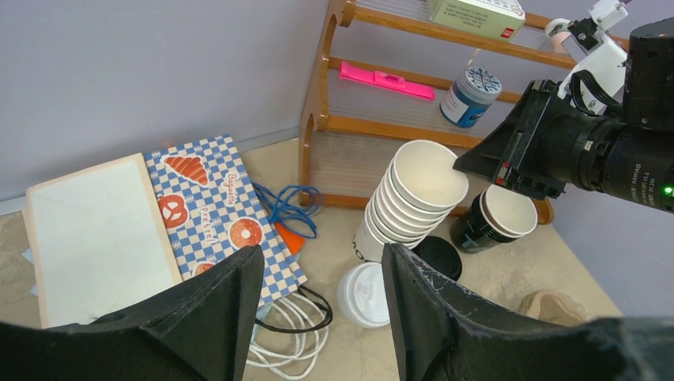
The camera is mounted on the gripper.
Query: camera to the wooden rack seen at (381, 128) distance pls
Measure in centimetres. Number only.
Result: 47.8
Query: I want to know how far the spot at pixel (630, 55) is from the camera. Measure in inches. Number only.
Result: 8.0
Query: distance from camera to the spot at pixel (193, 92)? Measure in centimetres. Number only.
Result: 48.0
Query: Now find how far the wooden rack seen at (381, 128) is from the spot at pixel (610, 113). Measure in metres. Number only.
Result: 0.268
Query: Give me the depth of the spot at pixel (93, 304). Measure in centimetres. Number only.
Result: 39.7
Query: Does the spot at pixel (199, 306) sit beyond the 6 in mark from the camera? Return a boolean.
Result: false
